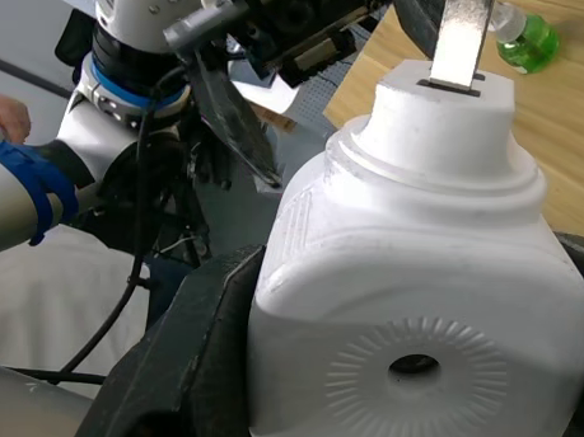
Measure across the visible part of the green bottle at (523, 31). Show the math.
True span ≈ 4.2 cm
Edges: (501, 55), (539, 16)
Span in the image = √((539 − 501)² + (55 − 16)²) = 54 px
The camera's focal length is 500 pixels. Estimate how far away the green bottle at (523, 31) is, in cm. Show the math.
Distance from the camera = focal length × true span / span in the image = 500 × 4.2 / 54 = 38.9 cm
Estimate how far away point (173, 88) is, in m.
0.303
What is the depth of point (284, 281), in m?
0.068
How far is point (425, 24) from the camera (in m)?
0.170
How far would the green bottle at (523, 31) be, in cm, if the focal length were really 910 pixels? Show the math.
Distance from the camera = focal length × true span / span in the image = 910 × 4.2 / 54 = 70.8 cm
